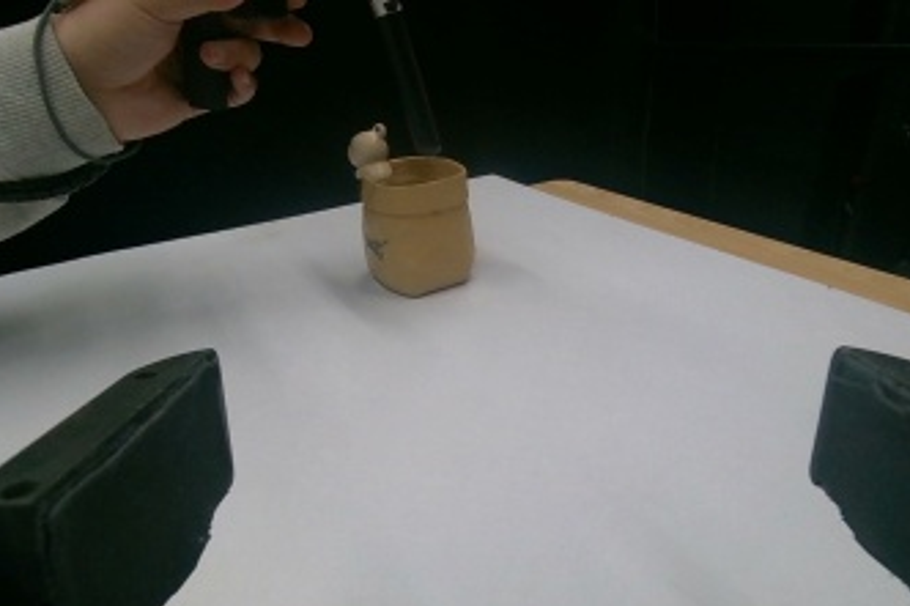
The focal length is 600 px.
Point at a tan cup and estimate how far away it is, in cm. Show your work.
Location: (415, 212)
Edges: (366, 231), (469, 220)
Size in pixels = √((469 − 366)² + (231 − 220)²) = 104 px
Physical size ≈ 6.9 cm
Depth = focal length × physical size ÷ size in pixels = 600 × 6.9 ÷ 104 = 39.8 cm
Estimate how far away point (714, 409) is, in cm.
27.8
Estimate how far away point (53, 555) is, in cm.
5.1
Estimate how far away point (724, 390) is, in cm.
29.2
